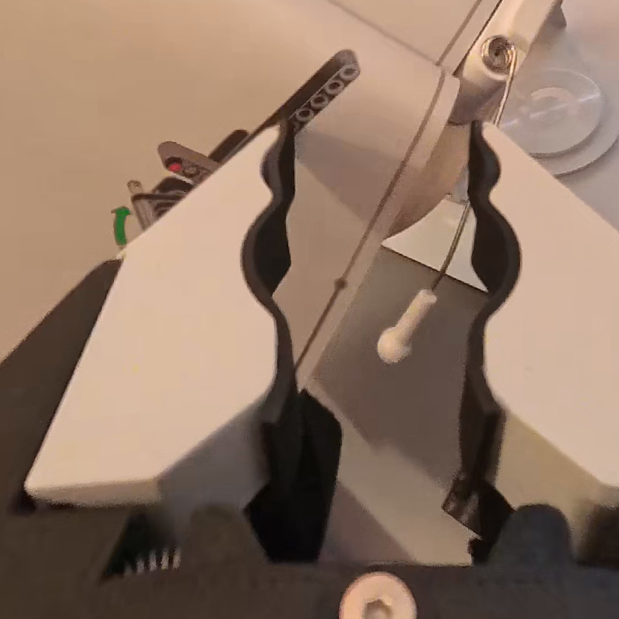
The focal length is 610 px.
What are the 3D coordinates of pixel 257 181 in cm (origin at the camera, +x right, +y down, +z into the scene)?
(-0.9, -2.4, 10.9)

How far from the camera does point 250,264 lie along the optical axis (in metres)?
0.094

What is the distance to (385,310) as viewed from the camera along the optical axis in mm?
352

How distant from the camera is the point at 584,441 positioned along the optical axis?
0.067m

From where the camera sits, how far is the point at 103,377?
8.0 centimetres

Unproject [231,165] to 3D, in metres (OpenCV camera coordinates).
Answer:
(-0.014, -0.028, 0.114)

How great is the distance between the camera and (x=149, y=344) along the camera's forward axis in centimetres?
8.4

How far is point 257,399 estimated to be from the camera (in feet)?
0.248

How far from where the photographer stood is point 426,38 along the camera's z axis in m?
0.158

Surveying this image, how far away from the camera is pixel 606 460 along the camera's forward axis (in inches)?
2.58

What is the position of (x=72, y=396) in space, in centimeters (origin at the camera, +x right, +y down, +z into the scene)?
(-2.7, 0.9, 7.9)

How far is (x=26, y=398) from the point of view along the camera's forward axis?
79 millimetres
